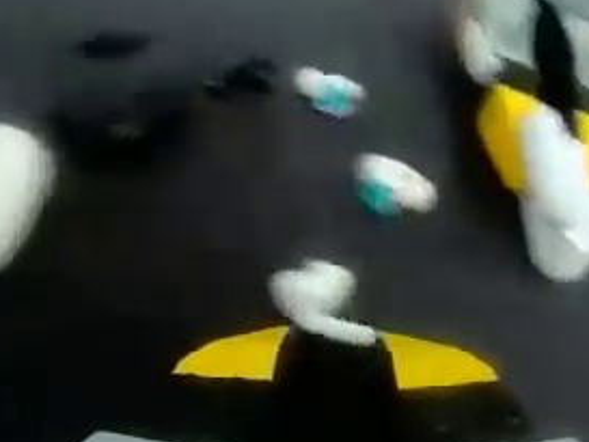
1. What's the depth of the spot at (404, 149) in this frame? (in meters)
0.199
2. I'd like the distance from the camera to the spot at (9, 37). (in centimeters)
21.0
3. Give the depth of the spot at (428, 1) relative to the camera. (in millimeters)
322
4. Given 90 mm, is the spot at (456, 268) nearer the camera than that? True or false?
False.
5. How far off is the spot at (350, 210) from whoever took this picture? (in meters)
0.172
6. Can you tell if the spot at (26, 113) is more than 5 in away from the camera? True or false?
True.
